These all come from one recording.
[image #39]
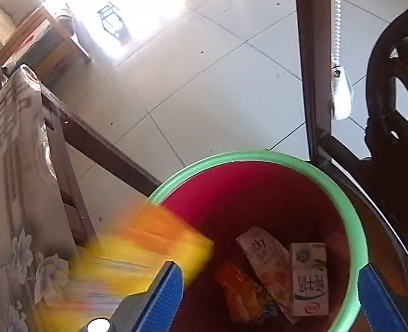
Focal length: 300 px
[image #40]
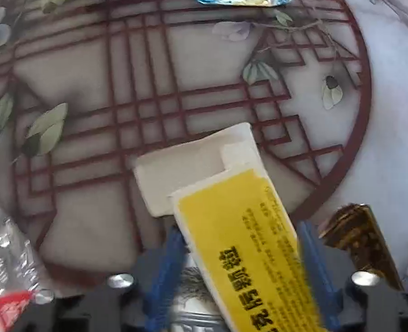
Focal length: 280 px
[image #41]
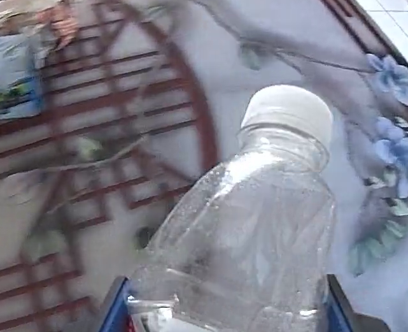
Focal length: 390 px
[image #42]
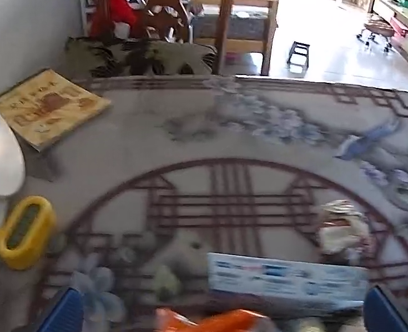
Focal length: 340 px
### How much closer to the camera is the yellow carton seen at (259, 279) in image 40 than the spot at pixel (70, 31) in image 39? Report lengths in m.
1.787

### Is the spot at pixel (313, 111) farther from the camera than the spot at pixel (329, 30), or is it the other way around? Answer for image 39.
spot at pixel (313, 111)

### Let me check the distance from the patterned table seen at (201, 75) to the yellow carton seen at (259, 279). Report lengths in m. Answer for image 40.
0.139

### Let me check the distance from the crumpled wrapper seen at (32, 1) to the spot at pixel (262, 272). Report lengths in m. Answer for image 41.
0.257

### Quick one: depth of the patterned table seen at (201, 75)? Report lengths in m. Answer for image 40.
0.188

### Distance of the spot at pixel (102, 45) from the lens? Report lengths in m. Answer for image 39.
2.076

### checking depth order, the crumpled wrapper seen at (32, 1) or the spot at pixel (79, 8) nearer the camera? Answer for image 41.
crumpled wrapper seen at (32, 1)

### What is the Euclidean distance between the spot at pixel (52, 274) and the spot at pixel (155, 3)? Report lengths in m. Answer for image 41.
0.256

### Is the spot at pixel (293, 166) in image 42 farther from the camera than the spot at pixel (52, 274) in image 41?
Yes.

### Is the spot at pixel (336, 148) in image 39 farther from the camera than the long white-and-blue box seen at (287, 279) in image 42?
Yes.

